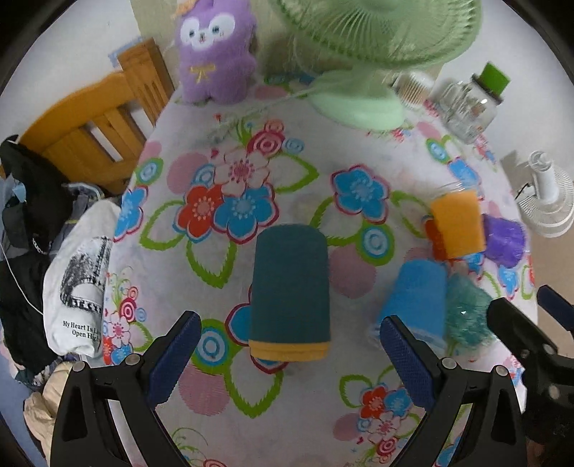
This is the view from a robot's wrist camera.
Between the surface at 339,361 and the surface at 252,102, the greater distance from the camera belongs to the surface at 252,102.
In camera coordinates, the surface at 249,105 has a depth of 11.9 in.
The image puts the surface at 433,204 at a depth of 8.8 in.
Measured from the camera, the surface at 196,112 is 11.8 in away.
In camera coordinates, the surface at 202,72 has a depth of 9.4 in.
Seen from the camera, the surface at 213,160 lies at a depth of 10.4 in.
